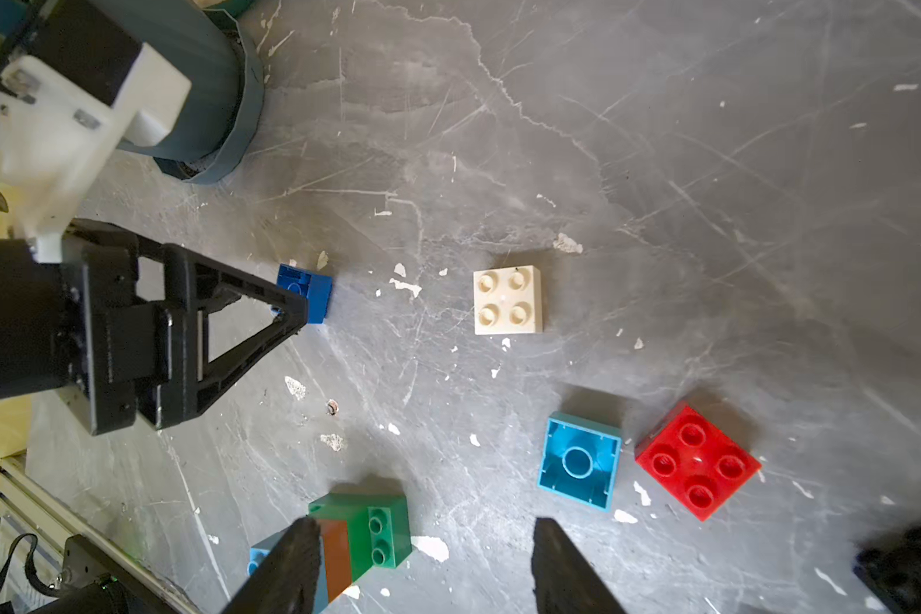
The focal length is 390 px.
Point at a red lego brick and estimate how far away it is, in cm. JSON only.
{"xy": [693, 460], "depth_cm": 16.4}
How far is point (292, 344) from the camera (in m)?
0.295
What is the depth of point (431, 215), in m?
0.247
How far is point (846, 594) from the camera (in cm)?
15.5
